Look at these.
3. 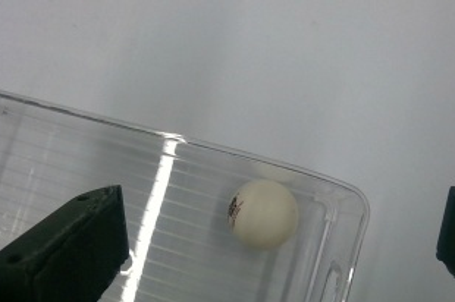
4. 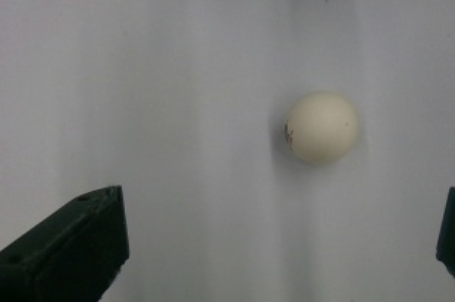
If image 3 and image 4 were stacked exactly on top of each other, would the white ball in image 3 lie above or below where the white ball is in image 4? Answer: below
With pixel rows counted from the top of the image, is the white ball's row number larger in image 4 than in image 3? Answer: no
